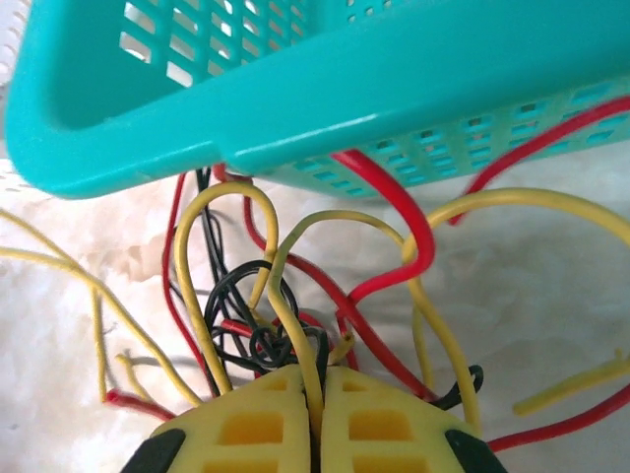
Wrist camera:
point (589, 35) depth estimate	3.5 cm
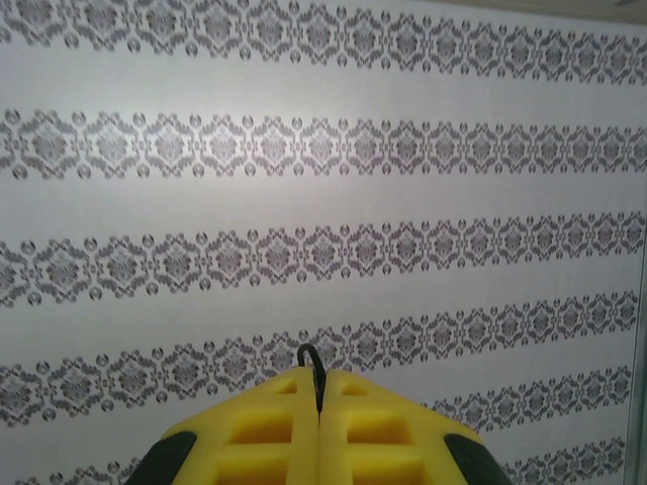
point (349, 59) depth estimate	49.4 cm
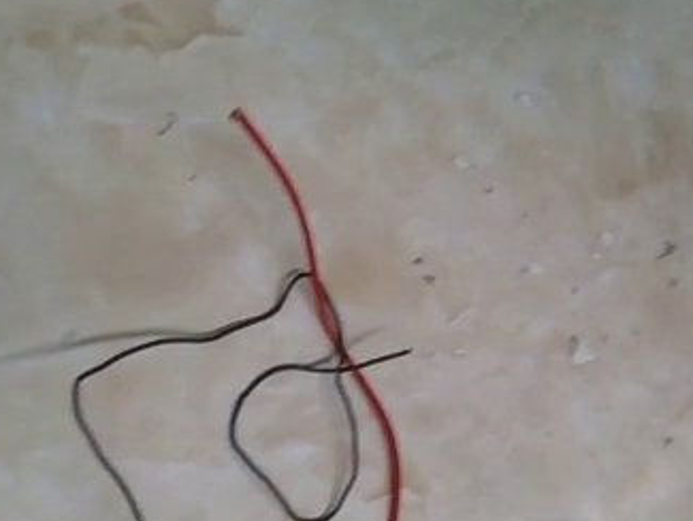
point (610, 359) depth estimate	37.2 cm
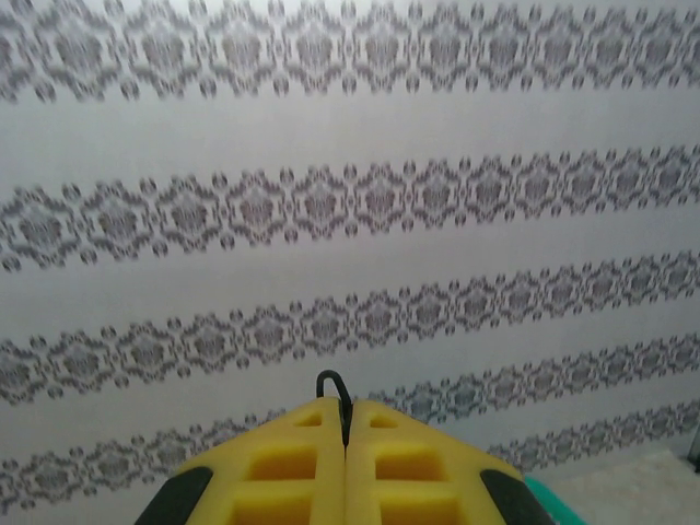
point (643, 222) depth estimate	51.6 cm
